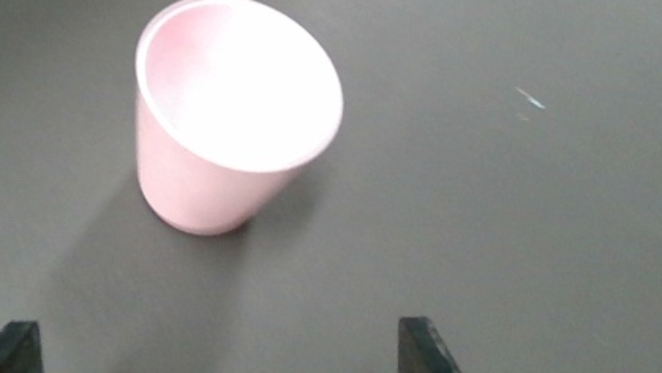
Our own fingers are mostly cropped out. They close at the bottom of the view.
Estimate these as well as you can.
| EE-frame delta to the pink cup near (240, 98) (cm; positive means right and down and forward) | (+0, -7, +11) |
